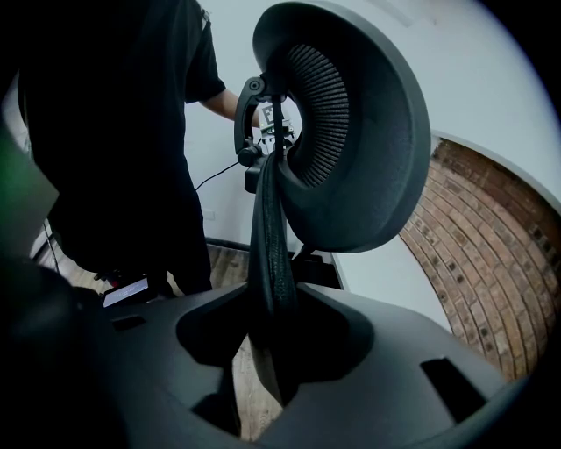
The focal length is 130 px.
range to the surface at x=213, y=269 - 1004 millimetres.
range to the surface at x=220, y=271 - 1012 millimetres.
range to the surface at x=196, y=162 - 721 millimetres.
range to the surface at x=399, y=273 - 451 millimetres.
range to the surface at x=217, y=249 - 1152 millimetres.
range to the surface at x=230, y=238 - 1129 millimetres.
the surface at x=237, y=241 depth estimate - 1146 millimetres.
